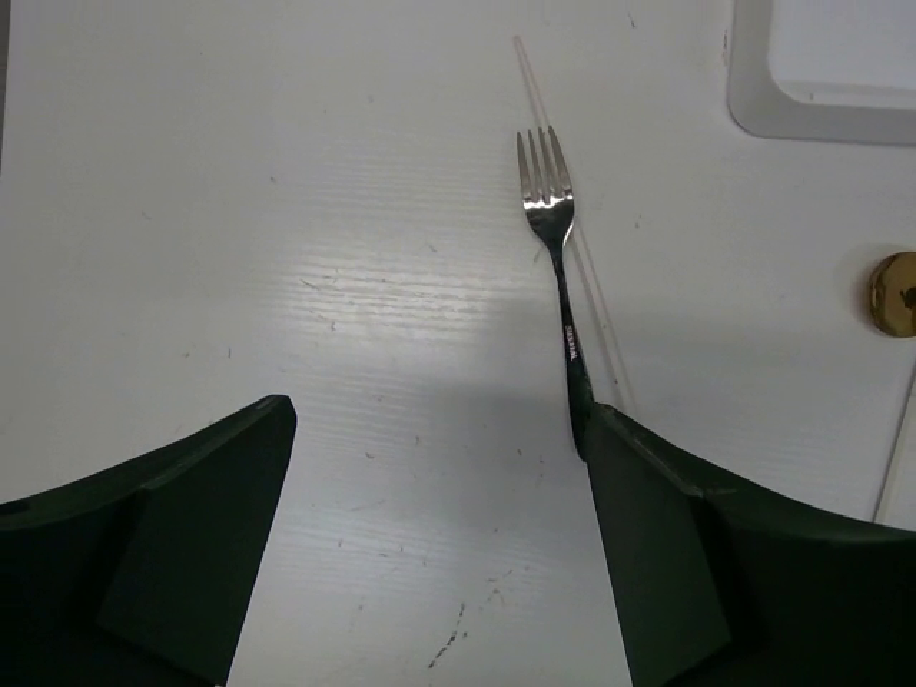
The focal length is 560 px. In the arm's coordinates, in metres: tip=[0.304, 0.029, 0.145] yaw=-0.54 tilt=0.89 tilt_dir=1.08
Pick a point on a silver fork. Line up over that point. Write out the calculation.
Silver fork: pixel (548, 203)
Going straight down, the gripper lands at: (463, 383)
Gap right in the picture ~ 0.041 m
Gap up in the picture ~ 0.089 m
Picture right, in the arm's axes = (cos(yaw), sin(yaw)) = (cos(-0.54), sin(-0.54)) = (0.858, -0.514)
Picture up, in the arm's axes = (-sin(yaw), cos(yaw)) = (0.514, 0.858)
Move = gap right * picture right + gap up * picture up = 0.041 * (0.858, -0.514) + 0.089 * (0.514, 0.858) = (0.081, 0.055) m
Goal = tip + move = (0.304, 0.029) + (0.081, 0.055) = (0.385, 0.084) m
Length of the move = sqrt(0.081**2 + 0.055**2) = 0.098 m
Lined up to begin with (within 0.02 m)? 0.098 >= 0.02, so no
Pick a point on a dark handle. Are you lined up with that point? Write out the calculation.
Dark handle: pixel (577, 372)
Going straight down, the gripper lands at: (463, 383)
Gap right in the picture ~ 0.056 m
Gap up in the picture ~ 0.006 m
Picture right, in the arm's axes = (cos(yaw), sin(yaw)) = (cos(-0.54), sin(-0.54)) = (0.858, -0.514)
Picture up, in the arm's axes = (-sin(yaw), cos(yaw)) = (0.514, 0.858)
Move = gap right * picture right + gap up * picture up = 0.056 * (0.858, -0.514) + 0.006 * (0.514, 0.858) = (0.051, -0.024) m
Goal = tip + move = (0.304, 0.029) + (0.051, -0.024) = (0.355, 0.005) m
Length of the move = sqrt(0.051**2 + (-0.024)**2) = 0.056 m
Lined up (within 0.02 m)? 0.056 >= 0.02, so no
